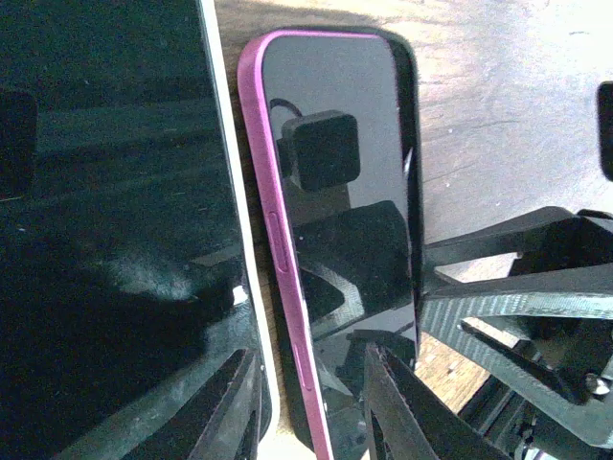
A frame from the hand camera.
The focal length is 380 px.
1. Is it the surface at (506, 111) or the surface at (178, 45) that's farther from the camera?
I think the surface at (506, 111).
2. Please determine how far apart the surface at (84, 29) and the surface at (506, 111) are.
Around 23.1 centimetres, point to point.
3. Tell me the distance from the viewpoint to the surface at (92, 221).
About 7.7 centimetres.
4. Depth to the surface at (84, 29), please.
Estimated at 7.0 centimetres.
